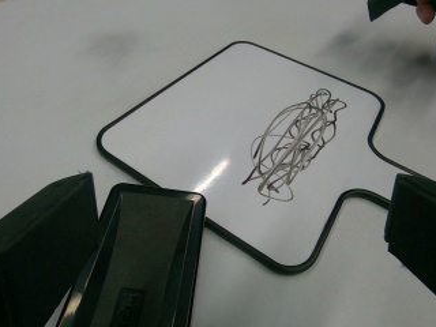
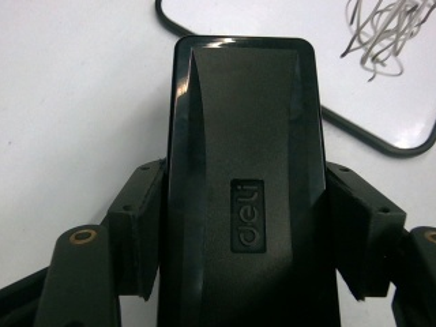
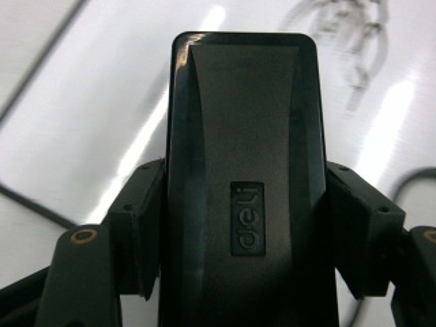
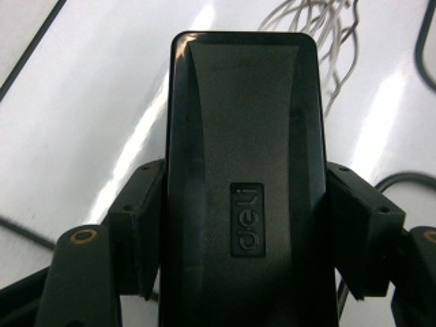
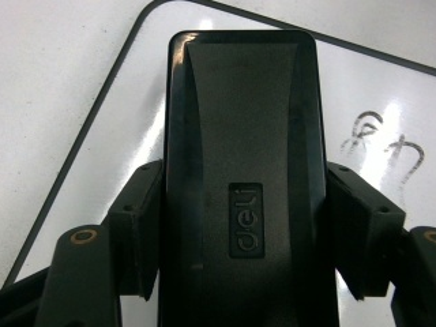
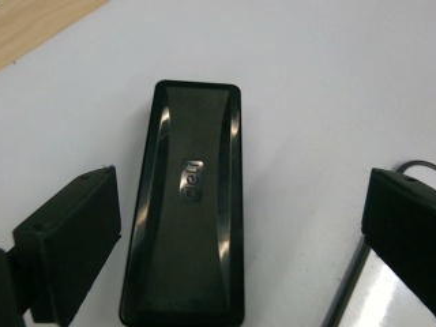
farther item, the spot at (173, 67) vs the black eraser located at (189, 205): The spot at (173, 67).
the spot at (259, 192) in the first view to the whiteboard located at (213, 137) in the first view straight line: 0.056 meters.
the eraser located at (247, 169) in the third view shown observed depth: 0.080 meters.
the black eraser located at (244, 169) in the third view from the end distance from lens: 0.080 meters.
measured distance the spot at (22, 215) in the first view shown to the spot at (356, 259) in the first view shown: 0.166 meters.
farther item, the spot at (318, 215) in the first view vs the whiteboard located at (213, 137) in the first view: The whiteboard located at (213, 137) in the first view.
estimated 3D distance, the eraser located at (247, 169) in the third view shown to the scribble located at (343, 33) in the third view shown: 0.094 meters.
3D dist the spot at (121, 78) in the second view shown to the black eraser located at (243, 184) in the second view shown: 0.102 meters.
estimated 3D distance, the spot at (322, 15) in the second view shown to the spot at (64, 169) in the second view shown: 0.159 meters.
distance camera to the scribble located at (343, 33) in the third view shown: 0.133 meters.
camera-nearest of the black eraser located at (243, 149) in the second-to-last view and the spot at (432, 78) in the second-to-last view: The black eraser located at (243, 149) in the second-to-last view.
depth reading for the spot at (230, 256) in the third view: 0.074 meters.
